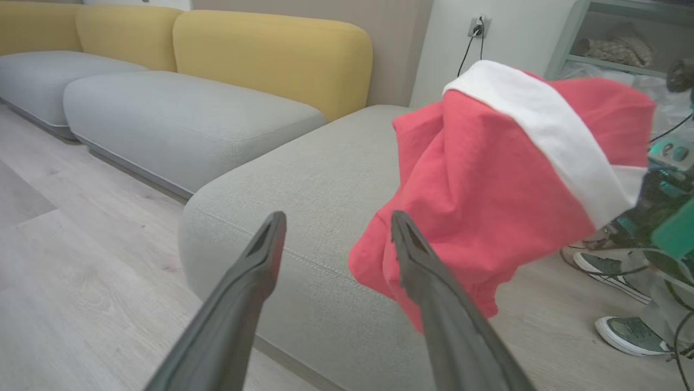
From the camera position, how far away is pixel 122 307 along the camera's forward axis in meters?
0.629

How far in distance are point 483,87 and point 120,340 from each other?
817mm

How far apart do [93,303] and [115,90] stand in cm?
82.1

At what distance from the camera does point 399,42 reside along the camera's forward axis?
121.2 centimetres

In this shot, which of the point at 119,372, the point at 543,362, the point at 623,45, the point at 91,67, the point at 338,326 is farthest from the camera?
the point at 91,67

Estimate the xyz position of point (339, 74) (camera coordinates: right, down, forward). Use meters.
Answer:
(-0.023, -0.477, 1.135)

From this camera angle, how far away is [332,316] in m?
0.390

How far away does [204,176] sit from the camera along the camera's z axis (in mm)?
828

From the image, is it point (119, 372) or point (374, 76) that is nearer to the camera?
point (119, 372)

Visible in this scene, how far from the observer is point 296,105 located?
1096 millimetres

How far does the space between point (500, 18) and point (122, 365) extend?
1.694 meters

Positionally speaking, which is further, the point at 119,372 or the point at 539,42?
the point at 539,42

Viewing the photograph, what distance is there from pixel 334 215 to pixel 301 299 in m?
0.146

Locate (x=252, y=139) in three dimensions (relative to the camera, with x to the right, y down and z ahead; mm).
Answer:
(-285, -144, 819)

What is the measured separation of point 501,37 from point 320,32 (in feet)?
2.620

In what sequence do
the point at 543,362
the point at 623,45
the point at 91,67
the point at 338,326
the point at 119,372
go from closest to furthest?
the point at 338,326 → the point at 119,372 → the point at 543,362 → the point at 623,45 → the point at 91,67

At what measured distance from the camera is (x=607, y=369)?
61.6 cm

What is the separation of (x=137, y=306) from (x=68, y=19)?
235.1 cm

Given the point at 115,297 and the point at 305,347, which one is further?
the point at 115,297

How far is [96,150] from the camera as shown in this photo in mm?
1150

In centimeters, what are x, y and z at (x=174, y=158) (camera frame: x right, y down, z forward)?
(-56.3, -9.1, 86.8)

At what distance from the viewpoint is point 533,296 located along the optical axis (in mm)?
805

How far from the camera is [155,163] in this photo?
93.4cm
